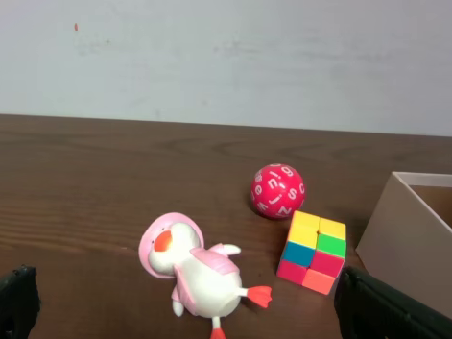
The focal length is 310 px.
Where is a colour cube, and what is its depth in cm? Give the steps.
Position in the image: (311, 263)
Endpoints: (304, 286), (324, 218)
Size in the image = √((324 − 304)² + (286 − 218)²) = 71 px
Physical size ≈ 6.6 cm
Distance = focal length × physical size ÷ size in the image = 310 × 6.6 ÷ 71 = 28.8 cm
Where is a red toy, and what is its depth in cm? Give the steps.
Position in the image: (277, 188)
Endpoints: (277, 163), (277, 217)
Size in the image = 217 − 163 = 54 px
Physical size ≈ 6.2 cm
Distance = focal length × physical size ÷ size in the image = 310 × 6.2 ÷ 54 = 35.6 cm
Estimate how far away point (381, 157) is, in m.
0.527
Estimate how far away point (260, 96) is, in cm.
57.6
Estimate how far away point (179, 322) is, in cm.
26.1
